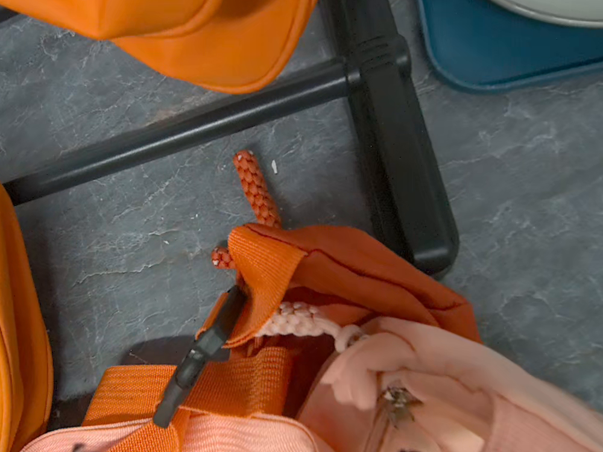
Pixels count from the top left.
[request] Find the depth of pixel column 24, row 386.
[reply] 23.1 centimeters.
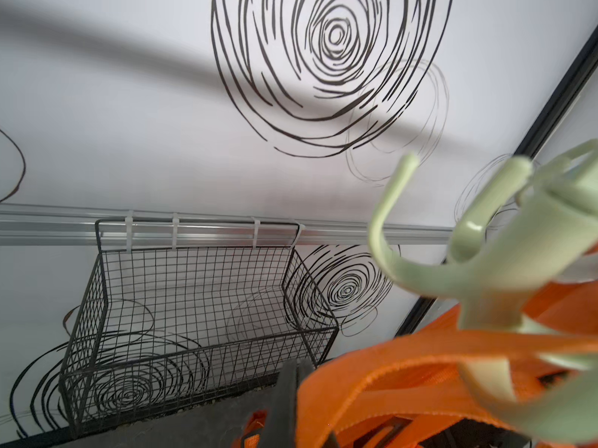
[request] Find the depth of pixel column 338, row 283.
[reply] 59.3 centimeters.
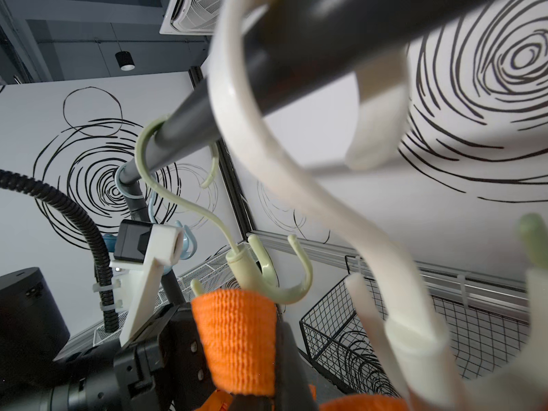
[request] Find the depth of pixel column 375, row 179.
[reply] 40.0 centimeters.
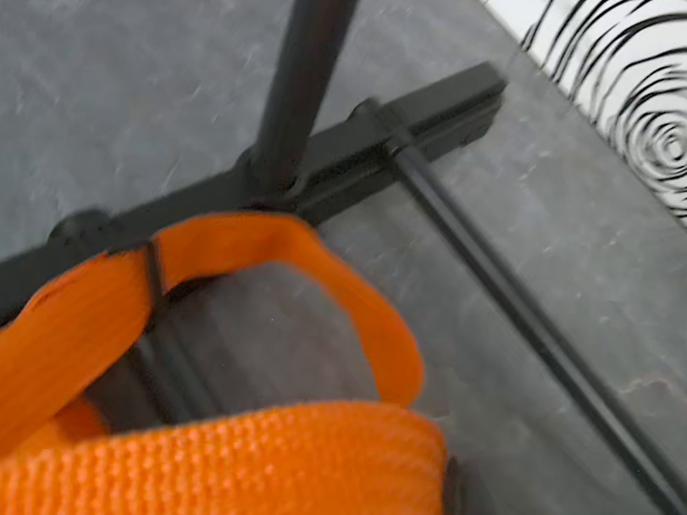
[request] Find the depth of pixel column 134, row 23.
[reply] 34.4 centimeters.
